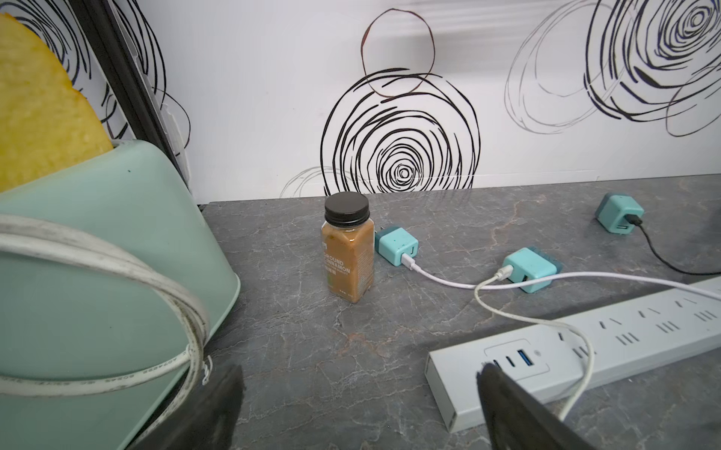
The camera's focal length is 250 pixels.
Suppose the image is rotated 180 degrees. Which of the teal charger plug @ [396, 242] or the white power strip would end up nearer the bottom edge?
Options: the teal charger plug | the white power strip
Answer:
the teal charger plug
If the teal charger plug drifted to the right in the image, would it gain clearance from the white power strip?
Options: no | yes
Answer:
no
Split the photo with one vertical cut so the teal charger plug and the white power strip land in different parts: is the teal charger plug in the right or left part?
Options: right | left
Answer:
left
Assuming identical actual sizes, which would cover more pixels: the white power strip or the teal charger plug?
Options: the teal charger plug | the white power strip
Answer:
the white power strip
